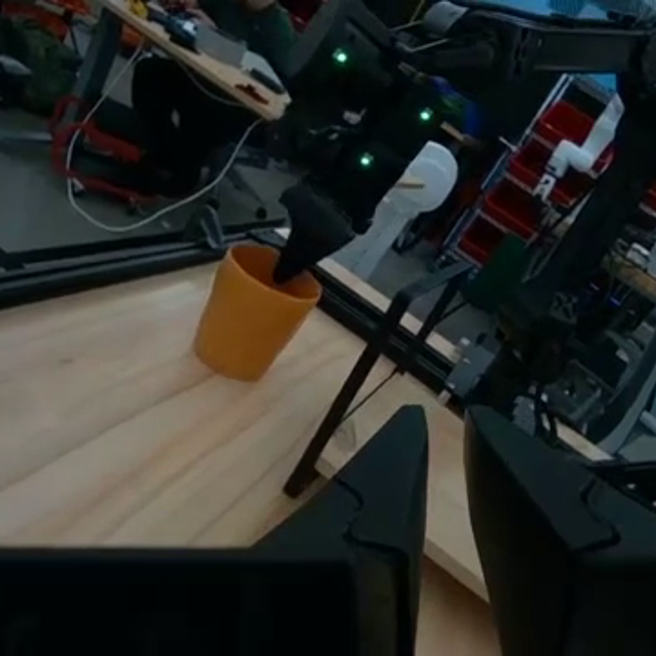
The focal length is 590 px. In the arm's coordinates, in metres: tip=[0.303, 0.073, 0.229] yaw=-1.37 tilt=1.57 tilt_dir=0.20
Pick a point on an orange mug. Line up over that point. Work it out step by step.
Orange mug: pixel (257, 310)
Spot straight below the gripper: below the image
Error right in the image ≈ -0.057 m
Error up in the image ≈ 0.364 m
Image right, in the arm's axes = (cos(yaw), sin(yaw)) = (cos(-1.37), sin(-1.37)) = (0.199, -0.980)
Image up, in the arm's axes = (-sin(yaw), cos(yaw)) = (0.980, 0.199)
Move = error right · image right + error up · image up = -0.057 · (0.199, -0.980) + 0.364 · (0.980, 0.199) = (0.345, 0.128) m
Target = tip + move = (0.303, 0.073) + (0.345, 0.128) = (0.648, 0.201) m
Length of the move = √(0.345² + 0.128²) = 0.368 m
Lined up to begin with (within 0.02 m)? 0.368 ≥ 0.02, so no
